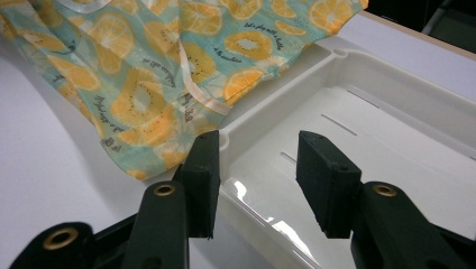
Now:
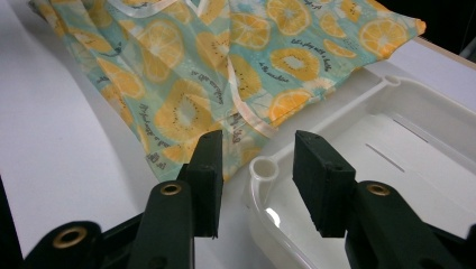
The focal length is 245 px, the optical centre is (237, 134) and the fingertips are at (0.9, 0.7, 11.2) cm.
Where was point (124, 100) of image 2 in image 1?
[79, 94]
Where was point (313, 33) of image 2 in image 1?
[265, 15]
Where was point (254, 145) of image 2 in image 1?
[207, 122]
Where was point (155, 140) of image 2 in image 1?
[110, 127]
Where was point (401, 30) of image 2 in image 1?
[346, 6]
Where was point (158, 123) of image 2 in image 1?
[115, 112]
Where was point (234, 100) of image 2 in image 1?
[184, 82]
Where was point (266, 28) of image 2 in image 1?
[218, 14]
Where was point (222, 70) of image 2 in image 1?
[173, 55]
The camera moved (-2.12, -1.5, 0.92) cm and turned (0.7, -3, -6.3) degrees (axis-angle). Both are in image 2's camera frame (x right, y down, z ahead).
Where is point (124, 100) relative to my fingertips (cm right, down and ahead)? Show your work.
Same point in image 1: (79, 94)
Lens distortion: small
Corrected for the turn = (79, 94) rotated by (-0.7, 3, 6.3) degrees = (102, 82)
Parallax in x = 102 − 124 = -22 px
Pixels from centre = 102 − 237 = -135 px
Depth = (focal length × move right − pixels from centre × move ahead) ÷ parallax = (245 × (-2.12) − (-135) × 0.92) ÷ (-22) = (-519.4 − (-124.2)) ÷ (-22) = -395.2 ÷ (-22) = 18.0 cm
Right of the camera = (x − centre x) × depth ÷ focal length = (124 − 237) × 18.0 ÷ 245 = -8.3 cm
Down from the camera = (y − centre y) × depth ÷ focal length = (100 − 134) × 18.0 ÷ 245 = -2.5 cm
From the fingertips = (right, down, depth) − fingertips = (-8.3, -2.5, 18.0) − (0.9, 0.7, 11.2) = (-9.2, -3.2, 6.8) cm
Would the fingertips close on that exact spot? no
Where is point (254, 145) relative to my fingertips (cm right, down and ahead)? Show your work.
Same point in image 1: (207, 122)
Lens distortion: small
Corrected for the turn = (207, 122) rotated by (-0.7, 3, 6.3) degrees = (221, 123)
Parallax in x = 221 − 254 = -33 px
Pixels from centre = 221 − 237 = -16 px
Depth = (focal length × move right − pixels from centre × move ahead) ÷ parallax = (245 × (-2.12) − (-16) × 0.92) ÷ (-33) = (-519.4 − (-14.72)) ÷ (-33) = -504.68 ÷ (-33) = 15.3 cm
Right of the camera = (x − centre x) × depth ÷ focal length = (254 − 237) × 15.3 ÷ 245 = 1.1 cm
Down from the camera = (y − centre y) × depth ÷ focal length = (145 − 134) × 15.3 ÷ 245 = 0.7 cm
From the fingertips = (right, down, depth) − fingertips = (1.1, 0.7, 15.3) − (0.9, 0.7, 11.2) = (0.2, 0.0, 4.1) cm
Would the fingertips close on that exact spot? no
